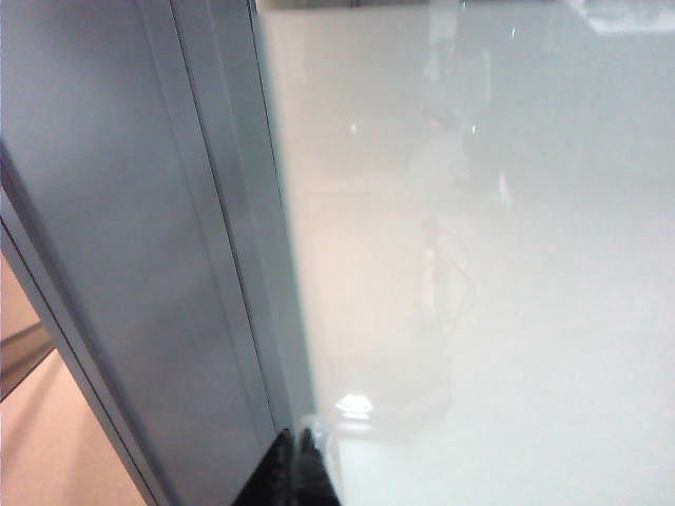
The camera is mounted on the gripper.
(1) Give me the depth of the grey panel at pixel <115, 244>. (Unit: m)
It may not be in the frame, in which case answer "can't see it".
Solution: 0.485
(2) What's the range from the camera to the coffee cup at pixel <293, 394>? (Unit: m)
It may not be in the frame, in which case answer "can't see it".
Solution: can't see it
